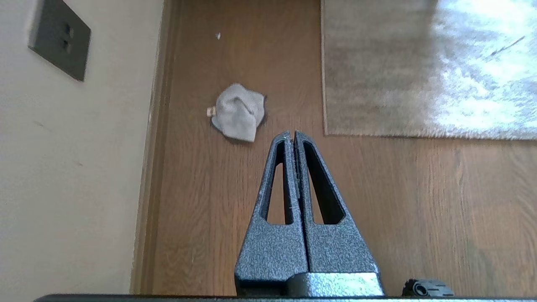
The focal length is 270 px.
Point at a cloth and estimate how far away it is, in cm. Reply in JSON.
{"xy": [238, 110], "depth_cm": 64.7}
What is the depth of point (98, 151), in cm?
43.1
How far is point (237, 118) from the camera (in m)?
0.653
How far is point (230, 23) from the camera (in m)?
0.753
